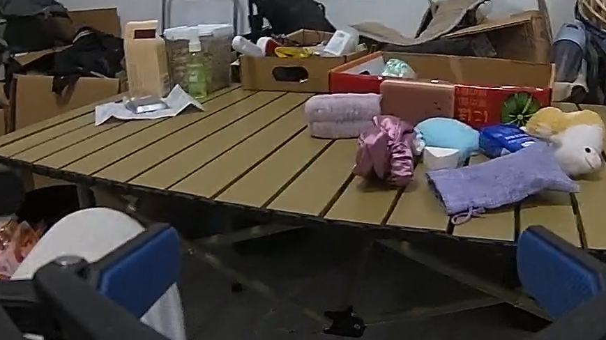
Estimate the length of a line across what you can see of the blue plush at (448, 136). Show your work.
Physical span ≈ 7.9 cm
Endpoints: (418, 124), (478, 148)
Span in pixels = sqrt((478 - 418)^2 + (148 - 124)^2) = 65 px
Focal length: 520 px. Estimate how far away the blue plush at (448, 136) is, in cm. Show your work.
Depth = focal length * physical span / span in pixels = 520 * 7.9 / 65 = 63.2 cm
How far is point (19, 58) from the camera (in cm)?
143.2
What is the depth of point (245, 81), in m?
0.979
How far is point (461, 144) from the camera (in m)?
0.600
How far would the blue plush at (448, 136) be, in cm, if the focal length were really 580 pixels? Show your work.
Depth = focal length * physical span / span in pixels = 580 * 7.9 / 65 = 70.5 cm
